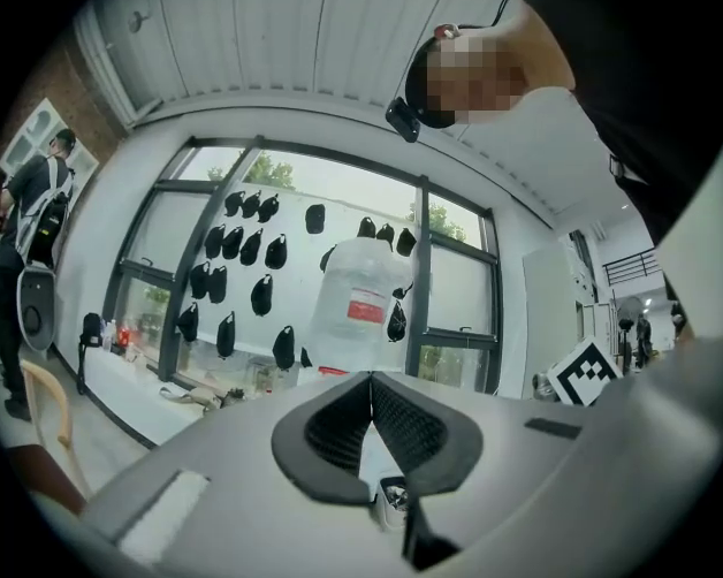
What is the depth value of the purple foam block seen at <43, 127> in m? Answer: not in the image
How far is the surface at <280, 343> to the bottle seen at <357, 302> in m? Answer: roughly 0.74 m
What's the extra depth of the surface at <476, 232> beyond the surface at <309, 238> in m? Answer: roughly 0.44 m
